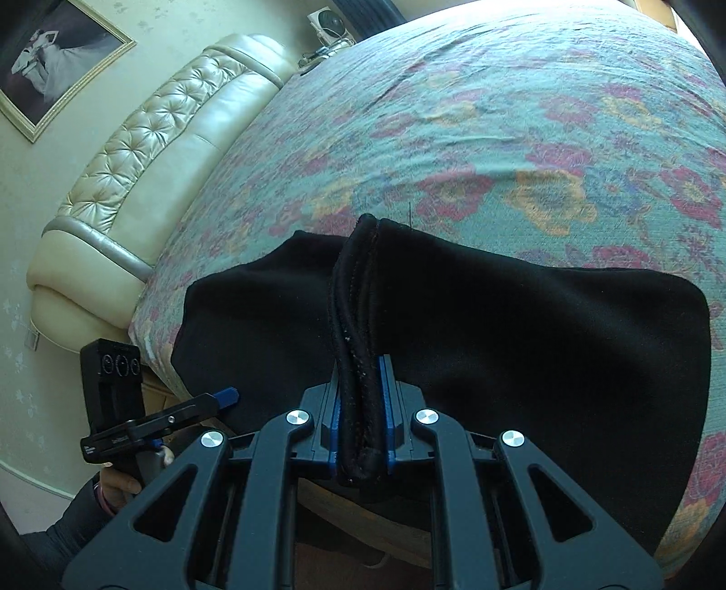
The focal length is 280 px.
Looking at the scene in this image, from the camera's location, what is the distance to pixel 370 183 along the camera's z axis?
0.333m

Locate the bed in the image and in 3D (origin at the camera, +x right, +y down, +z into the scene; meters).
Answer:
[522, 136], at (0.179, -0.172, 0.234)

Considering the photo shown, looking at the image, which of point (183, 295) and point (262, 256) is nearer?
point (262, 256)

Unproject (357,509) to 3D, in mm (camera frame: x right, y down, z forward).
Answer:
(-2, 161, 161)

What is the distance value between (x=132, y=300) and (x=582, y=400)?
1.268 m

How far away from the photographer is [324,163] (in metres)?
0.441

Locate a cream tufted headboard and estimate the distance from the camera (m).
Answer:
[150,150], 0.870 m

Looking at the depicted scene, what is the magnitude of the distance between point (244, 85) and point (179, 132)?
0.492m

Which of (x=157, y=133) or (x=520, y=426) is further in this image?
(x=157, y=133)

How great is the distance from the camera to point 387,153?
0.349 m

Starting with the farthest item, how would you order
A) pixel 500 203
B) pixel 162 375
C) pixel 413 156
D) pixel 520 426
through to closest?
1. pixel 162 375
2. pixel 413 156
3. pixel 500 203
4. pixel 520 426

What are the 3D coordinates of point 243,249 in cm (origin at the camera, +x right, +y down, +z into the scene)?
(-20.4, -7.5, 45.4)

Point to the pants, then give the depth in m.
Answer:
(499, 345), 0.162 m

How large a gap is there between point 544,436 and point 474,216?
0.615 ft

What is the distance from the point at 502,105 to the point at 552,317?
0.974ft

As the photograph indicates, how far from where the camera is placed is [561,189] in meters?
0.187

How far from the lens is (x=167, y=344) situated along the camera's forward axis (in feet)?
1.659

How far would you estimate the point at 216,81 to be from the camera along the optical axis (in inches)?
41.24

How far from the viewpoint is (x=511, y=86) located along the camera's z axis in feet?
0.900

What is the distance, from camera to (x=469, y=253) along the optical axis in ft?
0.615
